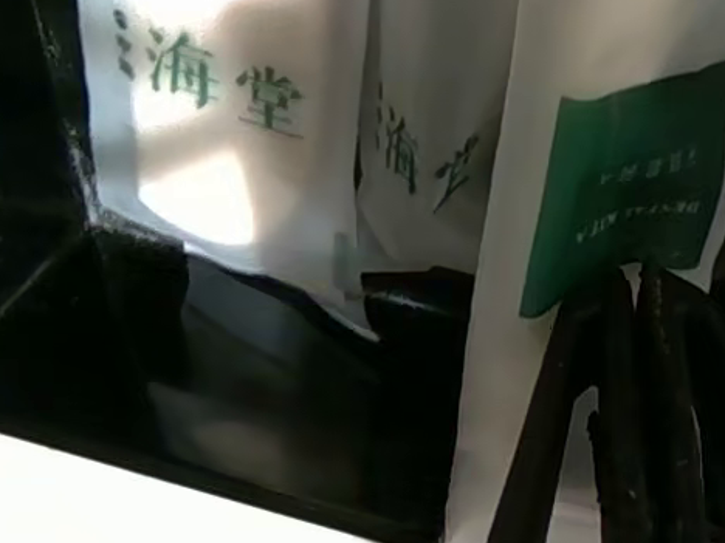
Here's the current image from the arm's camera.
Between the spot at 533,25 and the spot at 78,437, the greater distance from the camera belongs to the spot at 78,437.
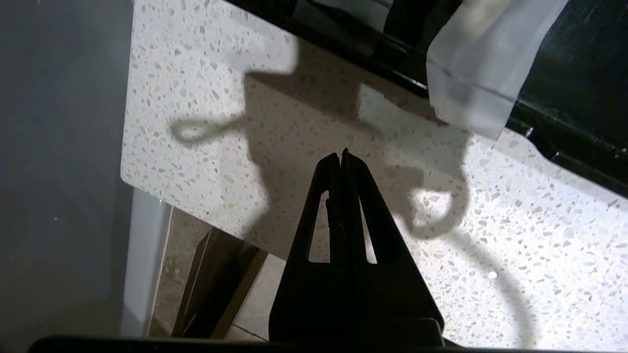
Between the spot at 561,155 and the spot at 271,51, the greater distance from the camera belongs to the spot at 271,51.
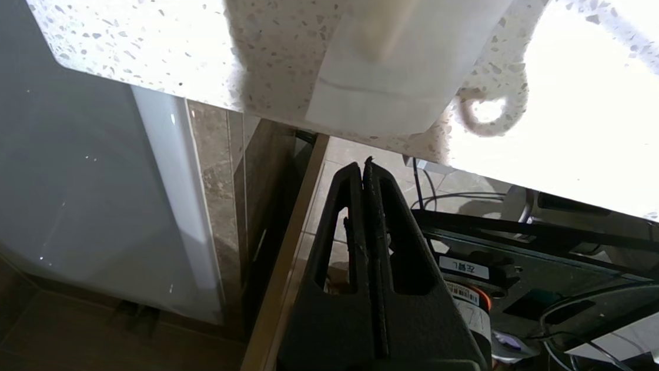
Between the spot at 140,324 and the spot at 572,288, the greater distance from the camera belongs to the spot at 140,324.
